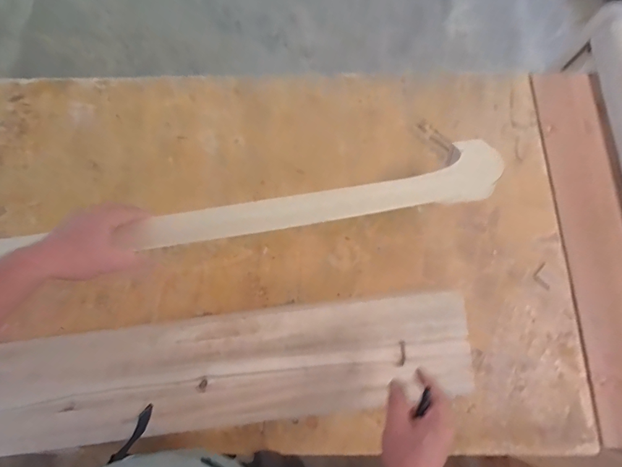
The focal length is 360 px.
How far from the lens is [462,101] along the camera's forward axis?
82.1 cm

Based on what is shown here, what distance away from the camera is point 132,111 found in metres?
0.74

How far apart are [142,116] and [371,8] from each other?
142.9 centimetres

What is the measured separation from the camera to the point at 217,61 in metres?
1.65

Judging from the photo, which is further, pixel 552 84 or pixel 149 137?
pixel 552 84

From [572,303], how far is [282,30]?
1579 millimetres

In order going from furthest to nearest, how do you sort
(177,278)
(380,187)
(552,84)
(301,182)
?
(552,84) > (301,182) > (177,278) > (380,187)

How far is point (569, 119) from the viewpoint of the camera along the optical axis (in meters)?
0.82

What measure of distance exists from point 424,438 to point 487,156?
1.371 feet

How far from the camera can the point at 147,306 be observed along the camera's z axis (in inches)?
25.05

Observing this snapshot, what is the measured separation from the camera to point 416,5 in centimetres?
179.4

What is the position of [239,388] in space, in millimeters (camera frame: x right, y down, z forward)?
(-116, 249, 555)

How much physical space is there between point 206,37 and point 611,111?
1507mm

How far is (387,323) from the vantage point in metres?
0.59

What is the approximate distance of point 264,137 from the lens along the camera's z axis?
0.75 m

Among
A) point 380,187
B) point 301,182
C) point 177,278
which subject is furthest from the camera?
point 301,182

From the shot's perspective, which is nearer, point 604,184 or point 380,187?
point 380,187

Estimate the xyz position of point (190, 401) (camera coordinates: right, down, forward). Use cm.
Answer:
(-19.2, 26.8, 54.1)

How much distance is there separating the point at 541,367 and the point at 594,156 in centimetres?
42.5

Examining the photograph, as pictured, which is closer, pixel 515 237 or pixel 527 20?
pixel 515 237

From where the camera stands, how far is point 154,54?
159.2 cm

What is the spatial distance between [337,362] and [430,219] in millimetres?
326

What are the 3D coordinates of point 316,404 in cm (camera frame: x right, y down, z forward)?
(0.7, 28.0, 57.8)
